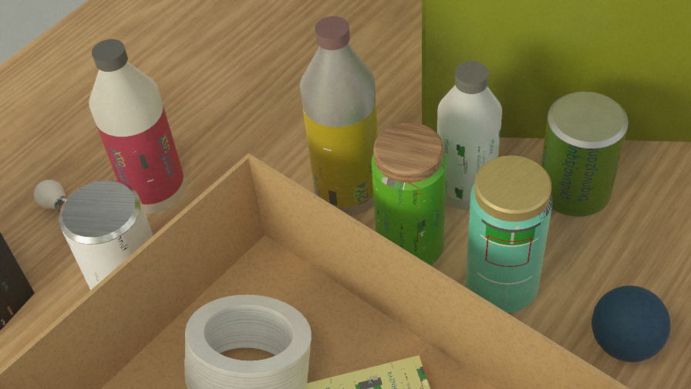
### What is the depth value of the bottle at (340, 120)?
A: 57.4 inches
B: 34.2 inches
B

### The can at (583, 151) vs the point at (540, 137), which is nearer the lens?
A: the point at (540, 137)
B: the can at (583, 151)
B

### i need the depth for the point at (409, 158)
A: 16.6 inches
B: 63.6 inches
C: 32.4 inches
C

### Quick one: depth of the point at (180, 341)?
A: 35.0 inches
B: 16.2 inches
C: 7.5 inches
A

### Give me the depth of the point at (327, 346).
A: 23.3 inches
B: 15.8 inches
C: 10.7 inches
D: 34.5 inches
D

